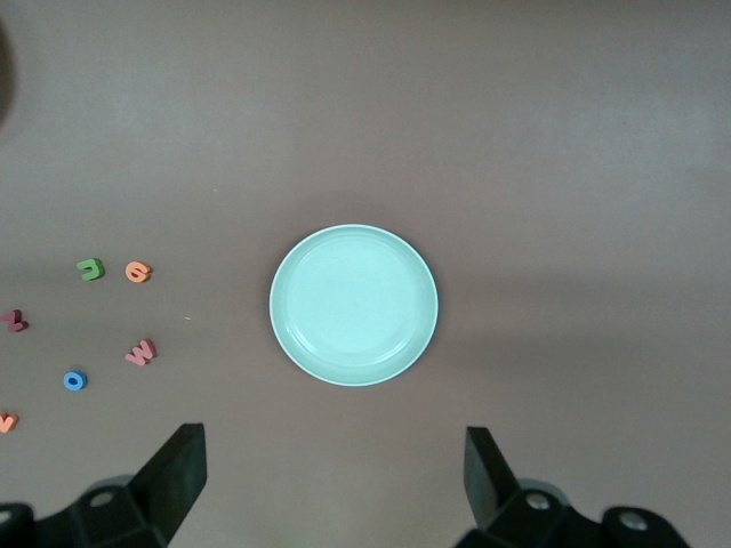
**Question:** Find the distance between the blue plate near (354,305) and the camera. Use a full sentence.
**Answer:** In this image, the depth of the blue plate near (354,305) is roughly 21.3 in.

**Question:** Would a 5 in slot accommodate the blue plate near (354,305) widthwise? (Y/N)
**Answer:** N

